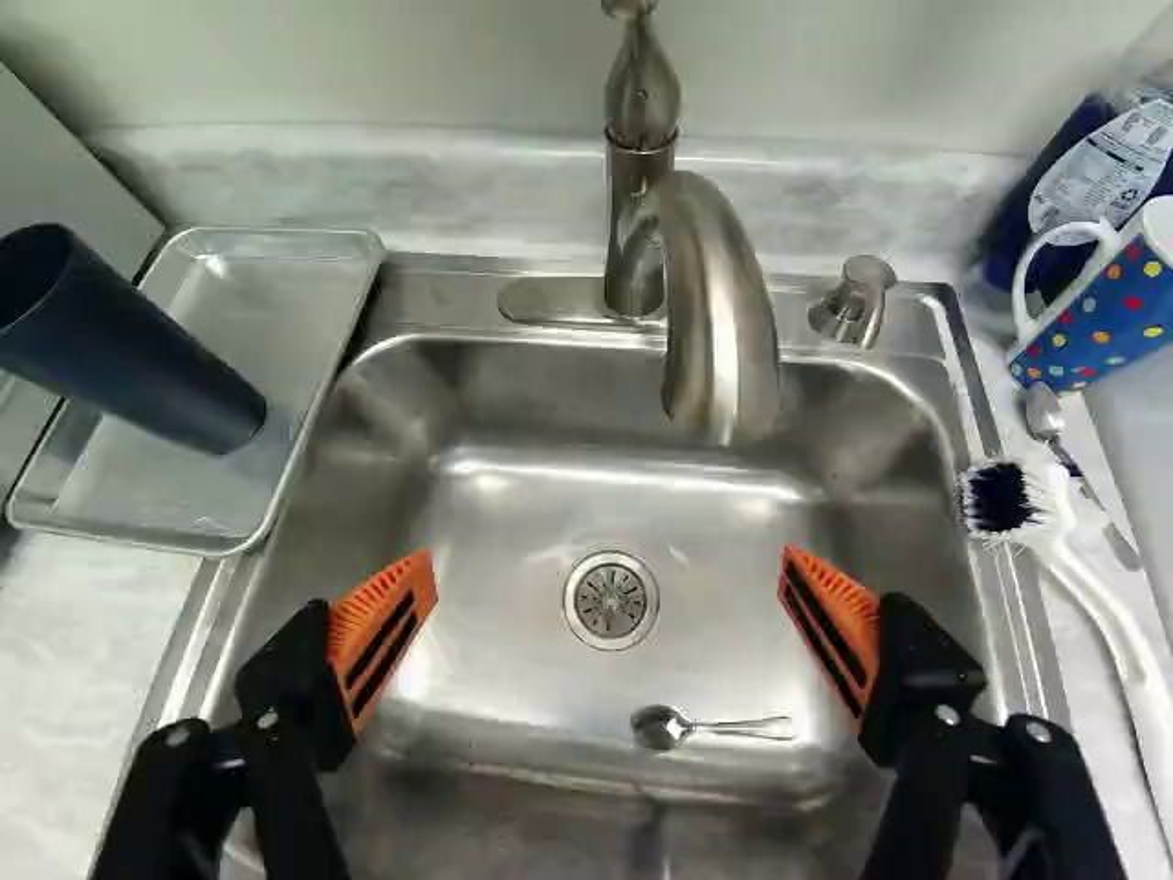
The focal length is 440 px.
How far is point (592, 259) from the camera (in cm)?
44.9
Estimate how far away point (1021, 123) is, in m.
0.342
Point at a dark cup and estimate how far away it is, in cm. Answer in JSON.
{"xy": [140, 351], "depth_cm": 27.4}
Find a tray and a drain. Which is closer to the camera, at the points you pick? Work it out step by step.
Tray: at (274, 301), depth ≈ 43.8 cm
Drain: at (613, 598), depth ≈ 53.1 cm
Comparison: 43.8 < 53.1
Answer: tray
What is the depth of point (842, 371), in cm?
40.2
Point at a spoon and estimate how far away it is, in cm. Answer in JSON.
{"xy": [664, 726], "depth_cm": 46.7}
